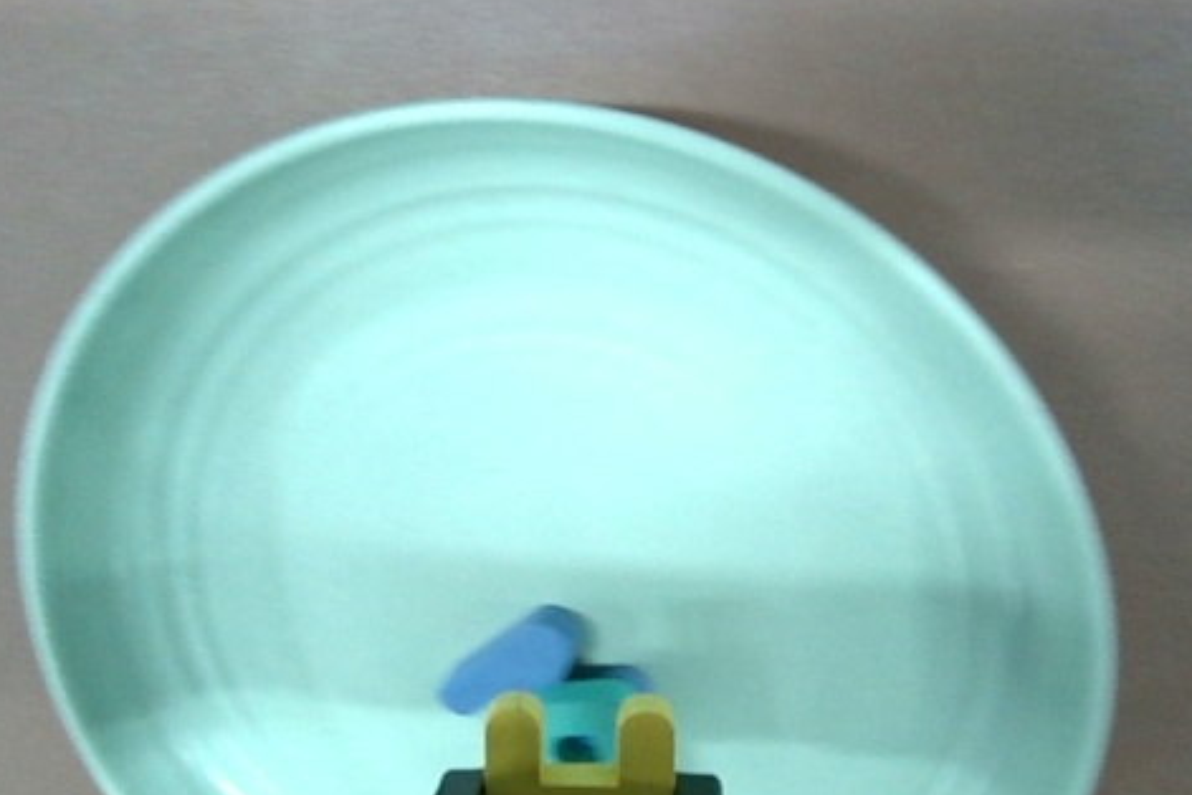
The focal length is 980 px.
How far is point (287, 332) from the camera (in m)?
0.180
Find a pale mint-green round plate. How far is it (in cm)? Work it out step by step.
Pixel: (461, 363)
Opposite edges: (21, 510), (1094, 524)
Span in the image = sqrt((1094 - 21)^2 + (524 - 510)^2) = 1073 px
Physical span ≈ 18.8 cm
Depth = focal length * physical span / span in the image = 980 * 18.8 / 1073 = 17.2 cm
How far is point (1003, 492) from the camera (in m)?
0.159
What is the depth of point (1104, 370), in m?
0.168
